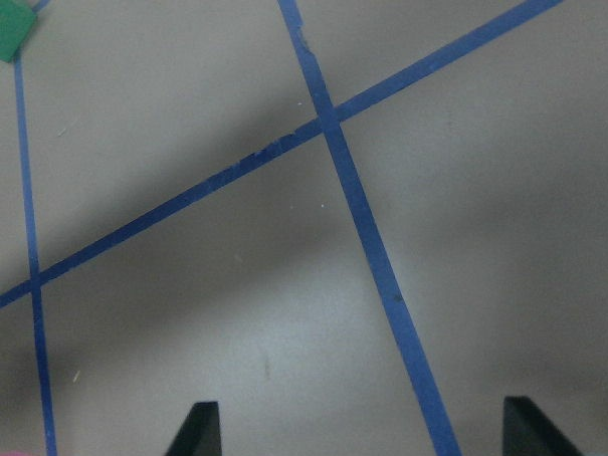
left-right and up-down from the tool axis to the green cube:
left: 26.5 centimetres / up: 22.0 centimetres
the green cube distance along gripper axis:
23.9 centimetres
